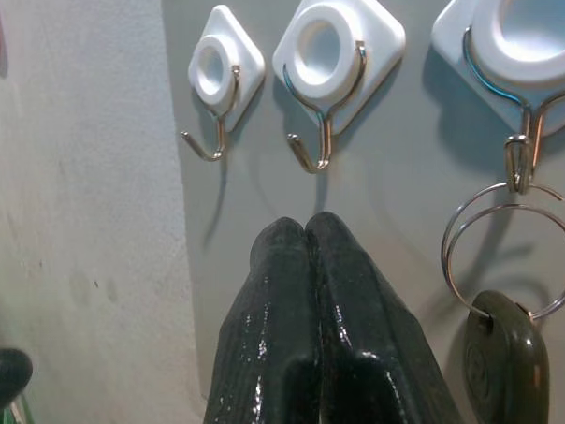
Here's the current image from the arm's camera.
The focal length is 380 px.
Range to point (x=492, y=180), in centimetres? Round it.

10 cm

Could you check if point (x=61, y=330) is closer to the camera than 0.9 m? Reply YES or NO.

YES

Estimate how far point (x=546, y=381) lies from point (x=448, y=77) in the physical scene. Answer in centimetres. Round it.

8 cm

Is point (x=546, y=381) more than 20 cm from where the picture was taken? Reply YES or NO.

NO

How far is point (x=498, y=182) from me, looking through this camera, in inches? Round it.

4 in

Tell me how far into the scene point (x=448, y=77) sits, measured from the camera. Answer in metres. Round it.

0.10 m

